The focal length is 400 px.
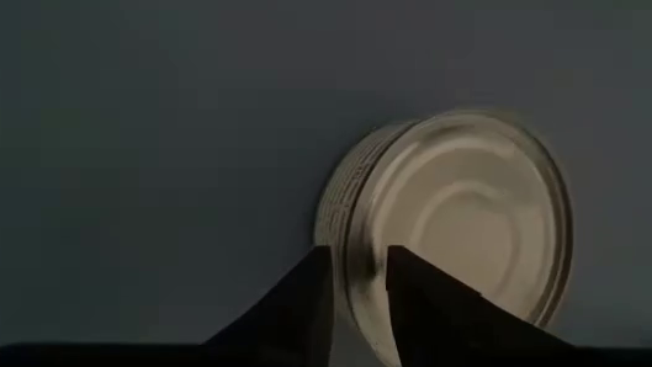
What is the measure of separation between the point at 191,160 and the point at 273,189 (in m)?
0.027

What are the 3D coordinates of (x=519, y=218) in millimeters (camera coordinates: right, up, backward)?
(64, -12, -133)

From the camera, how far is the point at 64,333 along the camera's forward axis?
11.3cm

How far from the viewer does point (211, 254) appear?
12.7 centimetres

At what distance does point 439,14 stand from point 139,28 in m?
0.106

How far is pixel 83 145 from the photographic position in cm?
11.3

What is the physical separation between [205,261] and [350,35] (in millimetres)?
91

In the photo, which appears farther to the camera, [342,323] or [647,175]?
[647,175]

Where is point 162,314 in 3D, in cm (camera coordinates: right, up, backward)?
(-5.1, -4.1, -12.3)

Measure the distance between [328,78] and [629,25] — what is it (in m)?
0.158

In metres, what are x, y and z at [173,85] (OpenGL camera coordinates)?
(-0.046, 0.030, -0.121)

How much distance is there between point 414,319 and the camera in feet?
0.269

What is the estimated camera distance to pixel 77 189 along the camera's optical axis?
11.3cm

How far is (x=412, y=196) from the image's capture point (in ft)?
0.396

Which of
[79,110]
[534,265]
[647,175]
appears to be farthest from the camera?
[647,175]

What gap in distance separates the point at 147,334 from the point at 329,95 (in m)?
0.097

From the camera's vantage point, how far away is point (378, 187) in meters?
0.115

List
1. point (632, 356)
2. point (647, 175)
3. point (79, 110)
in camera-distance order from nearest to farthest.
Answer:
point (632, 356)
point (79, 110)
point (647, 175)

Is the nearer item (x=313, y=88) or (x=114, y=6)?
(x=114, y=6)

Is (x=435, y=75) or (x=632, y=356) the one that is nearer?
(x=632, y=356)

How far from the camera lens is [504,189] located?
0.425 feet

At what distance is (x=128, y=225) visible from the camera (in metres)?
0.118
